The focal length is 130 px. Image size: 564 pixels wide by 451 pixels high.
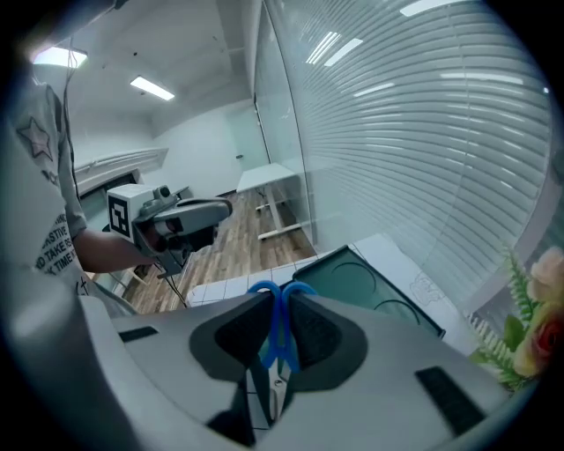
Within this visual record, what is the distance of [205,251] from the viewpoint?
182.3 cm

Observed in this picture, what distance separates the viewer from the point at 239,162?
11.166 feet

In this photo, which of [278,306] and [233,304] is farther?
[278,306]

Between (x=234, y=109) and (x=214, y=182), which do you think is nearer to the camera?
(x=234, y=109)

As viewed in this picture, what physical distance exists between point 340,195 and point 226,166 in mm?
3675

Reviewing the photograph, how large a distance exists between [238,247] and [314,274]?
65.16 inches

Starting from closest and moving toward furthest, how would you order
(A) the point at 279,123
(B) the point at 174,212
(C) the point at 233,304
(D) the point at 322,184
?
(C) the point at 233,304, (B) the point at 174,212, (D) the point at 322,184, (A) the point at 279,123

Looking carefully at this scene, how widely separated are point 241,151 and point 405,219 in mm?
3883

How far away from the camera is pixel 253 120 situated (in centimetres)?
289.2

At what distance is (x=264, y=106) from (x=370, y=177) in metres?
2.130

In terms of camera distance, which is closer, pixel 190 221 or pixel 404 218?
pixel 190 221

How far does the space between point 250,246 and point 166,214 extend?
5.330ft

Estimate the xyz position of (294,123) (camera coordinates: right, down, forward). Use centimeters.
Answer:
(8.1, -75.5, 83.6)

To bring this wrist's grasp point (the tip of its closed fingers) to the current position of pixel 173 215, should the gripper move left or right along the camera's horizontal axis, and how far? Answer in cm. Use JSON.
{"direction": "left", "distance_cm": 13.1}

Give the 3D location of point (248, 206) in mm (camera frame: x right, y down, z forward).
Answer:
(-762, -421, 2766)

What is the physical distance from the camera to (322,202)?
0.905 m

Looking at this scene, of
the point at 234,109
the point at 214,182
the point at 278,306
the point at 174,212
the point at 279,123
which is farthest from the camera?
the point at 214,182

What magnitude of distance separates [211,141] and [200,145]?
13.01 inches

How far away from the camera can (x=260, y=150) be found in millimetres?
3323

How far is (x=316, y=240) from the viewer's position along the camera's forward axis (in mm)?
1273

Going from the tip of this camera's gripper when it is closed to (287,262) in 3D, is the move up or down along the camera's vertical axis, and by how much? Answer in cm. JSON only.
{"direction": "down", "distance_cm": 33.3}

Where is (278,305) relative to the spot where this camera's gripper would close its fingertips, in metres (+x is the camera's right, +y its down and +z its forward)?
(0.002, 0.014, -0.004)

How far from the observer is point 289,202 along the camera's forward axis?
2.087 meters

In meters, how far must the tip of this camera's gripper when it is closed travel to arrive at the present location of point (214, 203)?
0.131

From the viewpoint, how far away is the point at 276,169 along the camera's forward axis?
5.355 feet

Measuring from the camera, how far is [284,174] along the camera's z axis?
1279mm

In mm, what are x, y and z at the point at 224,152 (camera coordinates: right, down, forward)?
(-1625, -2010, 3190)
